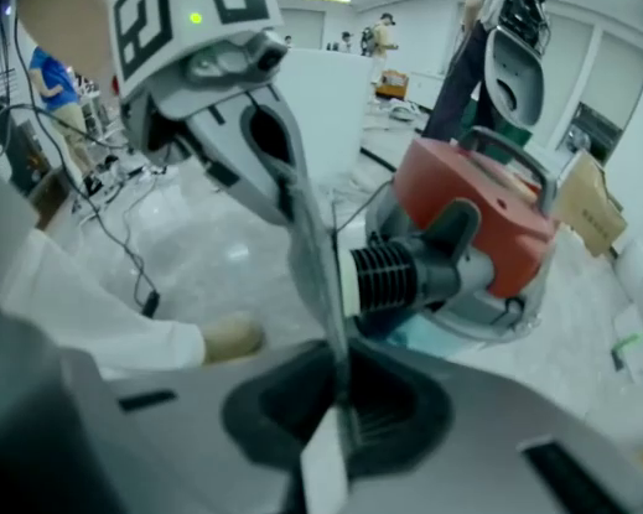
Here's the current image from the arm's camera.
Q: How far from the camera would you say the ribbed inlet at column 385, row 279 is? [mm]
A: Roughly 126 millimetres.
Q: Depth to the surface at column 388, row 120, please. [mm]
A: It's about 1852 millimetres away.
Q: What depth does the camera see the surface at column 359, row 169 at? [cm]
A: The depth is 97.7 centimetres.
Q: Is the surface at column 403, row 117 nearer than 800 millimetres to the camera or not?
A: No
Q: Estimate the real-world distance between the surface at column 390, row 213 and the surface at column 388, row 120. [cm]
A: I'd say 240.0 centimetres.
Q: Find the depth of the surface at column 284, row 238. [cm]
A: The surface at column 284, row 238 sits about 65.9 centimetres away.
